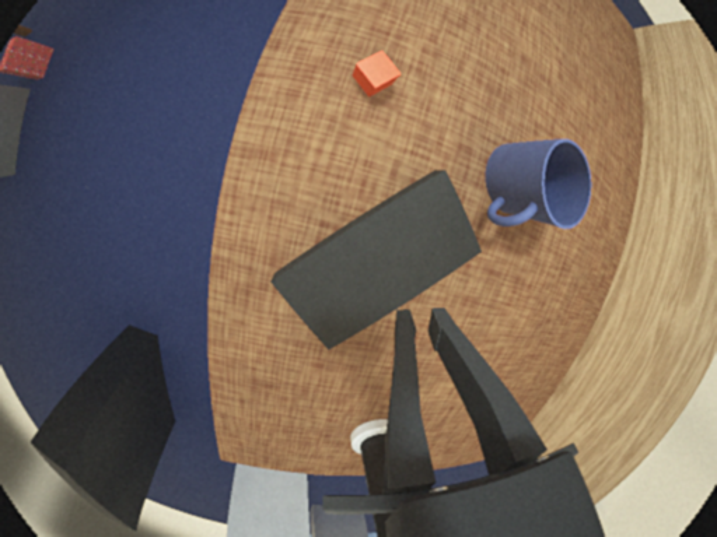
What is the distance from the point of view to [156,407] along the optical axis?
1.002 metres

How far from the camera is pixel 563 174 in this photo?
0.225 m

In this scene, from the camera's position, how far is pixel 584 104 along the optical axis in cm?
24.8

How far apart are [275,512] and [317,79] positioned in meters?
1.714

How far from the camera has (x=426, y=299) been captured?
30.9 centimetres

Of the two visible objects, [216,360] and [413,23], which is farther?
[216,360]

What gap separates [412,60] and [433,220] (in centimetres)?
18.1

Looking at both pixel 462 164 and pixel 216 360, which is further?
pixel 216 360

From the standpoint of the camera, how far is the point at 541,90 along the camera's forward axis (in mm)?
237

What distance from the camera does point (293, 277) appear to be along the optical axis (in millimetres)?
246

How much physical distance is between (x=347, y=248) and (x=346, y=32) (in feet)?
0.773

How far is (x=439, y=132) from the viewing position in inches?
9.67

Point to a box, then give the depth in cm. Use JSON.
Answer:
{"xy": [380, 260], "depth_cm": 25.4}

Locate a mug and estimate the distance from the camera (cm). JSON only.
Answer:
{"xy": [525, 183], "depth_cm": 20.4}

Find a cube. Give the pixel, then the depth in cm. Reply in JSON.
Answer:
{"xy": [376, 73], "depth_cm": 19.1}

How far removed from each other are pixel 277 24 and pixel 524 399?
2.478ft

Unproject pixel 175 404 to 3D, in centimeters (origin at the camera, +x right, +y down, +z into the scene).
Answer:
(-117.9, 88.1, 122.3)

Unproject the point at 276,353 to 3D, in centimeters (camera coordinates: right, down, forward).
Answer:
(-10.3, 10.6, 30.4)

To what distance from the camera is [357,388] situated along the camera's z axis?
0.341 metres
